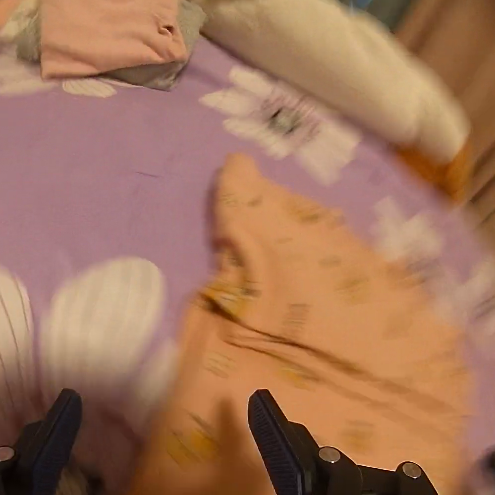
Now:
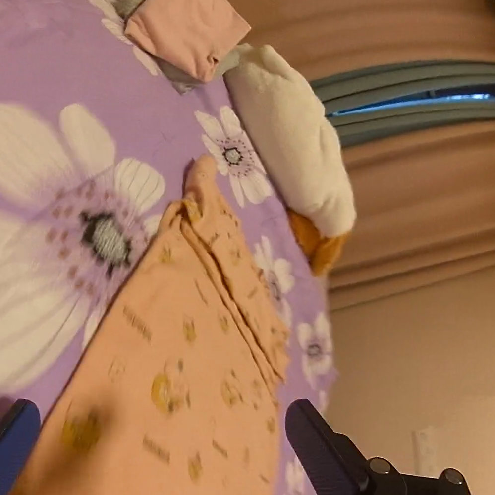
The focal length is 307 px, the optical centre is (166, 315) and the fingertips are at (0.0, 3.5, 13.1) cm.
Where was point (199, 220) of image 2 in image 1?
[251, 304]
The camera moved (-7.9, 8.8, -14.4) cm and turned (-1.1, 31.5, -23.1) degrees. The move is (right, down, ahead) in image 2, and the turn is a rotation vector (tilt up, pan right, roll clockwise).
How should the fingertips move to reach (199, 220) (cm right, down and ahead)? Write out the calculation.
Match in image 1: (251, 304)
Lens distortion: small
With the camera's turn undone = (251, 304) rotated by (1.1, -31.5, 23.1) degrees = (81, 298)
Parallax in x = 81 − 199 = -118 px
Pixels from centre = 81 − 166 = -85 px
Depth = (focal length × move right − pixels from centre × move ahead) ÷ parallax = (307 × (-7.9) − (-85) × (-14.4)) ÷ (-118) = (-2425.3 − 1224) ÷ (-118) = -3649.3 ÷ (-118) = 30.9 cm
Right of the camera ≈ 3.5 cm
Down from the camera ≈ -9.9 cm
Offset = (right, down, depth) − fingertips = (3.5, -9.9, 30.9) − (0.0, 3.5, 13.1) = (3.5, -13.4, 17.8) cm
Between the fingers? no
